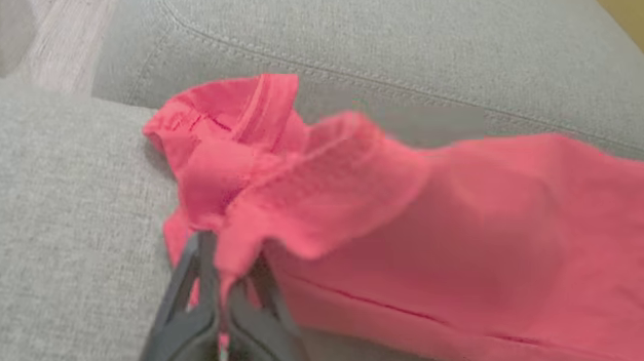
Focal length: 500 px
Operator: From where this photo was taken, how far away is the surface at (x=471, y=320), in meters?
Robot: 0.164 meters
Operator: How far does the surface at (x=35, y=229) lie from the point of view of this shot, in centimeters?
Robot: 15.1 centimeters
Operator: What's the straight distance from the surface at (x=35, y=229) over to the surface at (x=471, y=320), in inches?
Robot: 5.6 inches
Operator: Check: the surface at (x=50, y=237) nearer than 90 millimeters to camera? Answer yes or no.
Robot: No
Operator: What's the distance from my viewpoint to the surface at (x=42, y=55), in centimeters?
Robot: 75.8 centimeters
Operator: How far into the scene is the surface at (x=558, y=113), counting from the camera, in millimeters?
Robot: 444 millimeters
